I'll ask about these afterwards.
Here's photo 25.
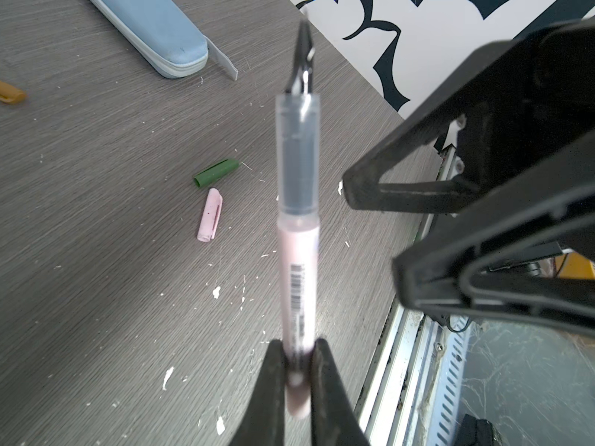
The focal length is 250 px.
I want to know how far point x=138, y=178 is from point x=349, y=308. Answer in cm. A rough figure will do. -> about 28 centimetres
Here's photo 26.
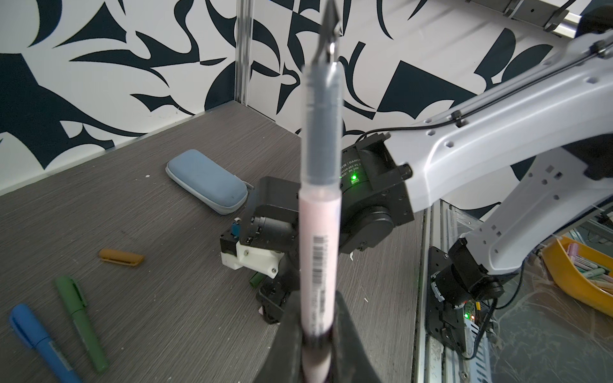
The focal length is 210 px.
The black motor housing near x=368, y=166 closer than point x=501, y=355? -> yes
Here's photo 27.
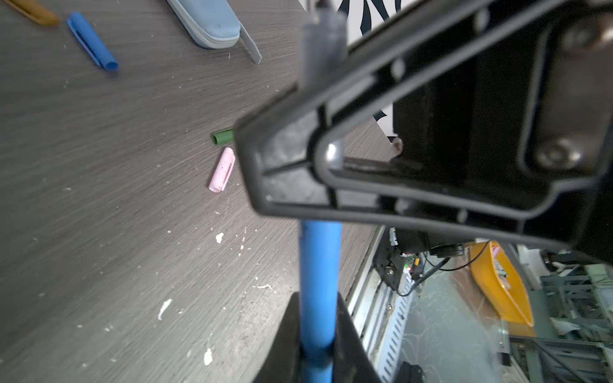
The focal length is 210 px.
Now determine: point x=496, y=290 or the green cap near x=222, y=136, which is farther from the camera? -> point x=496, y=290
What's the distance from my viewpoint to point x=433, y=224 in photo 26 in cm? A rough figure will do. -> about 59 centimetres
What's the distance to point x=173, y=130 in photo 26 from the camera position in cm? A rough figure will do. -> about 57 centimetres
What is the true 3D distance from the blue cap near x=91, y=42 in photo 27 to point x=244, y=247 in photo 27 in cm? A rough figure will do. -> about 26 centimetres
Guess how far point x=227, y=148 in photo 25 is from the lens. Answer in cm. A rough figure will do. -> about 32 centimetres
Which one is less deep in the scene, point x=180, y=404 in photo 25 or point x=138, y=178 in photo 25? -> point x=180, y=404 in photo 25
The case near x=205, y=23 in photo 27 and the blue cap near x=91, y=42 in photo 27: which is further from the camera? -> the case
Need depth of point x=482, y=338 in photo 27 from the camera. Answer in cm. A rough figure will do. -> about 55 centimetres
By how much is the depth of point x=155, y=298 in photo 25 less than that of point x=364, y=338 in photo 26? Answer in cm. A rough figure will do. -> 12 centimetres
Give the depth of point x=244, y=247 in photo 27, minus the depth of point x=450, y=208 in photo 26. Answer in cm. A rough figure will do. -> -41 centimetres
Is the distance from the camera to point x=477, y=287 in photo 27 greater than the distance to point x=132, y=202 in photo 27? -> yes
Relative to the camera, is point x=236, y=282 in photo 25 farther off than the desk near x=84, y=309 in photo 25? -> yes
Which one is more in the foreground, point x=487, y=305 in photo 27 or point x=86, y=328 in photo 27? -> point x=86, y=328 in photo 27
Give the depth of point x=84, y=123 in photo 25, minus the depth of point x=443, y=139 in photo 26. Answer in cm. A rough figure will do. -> 8 centimetres
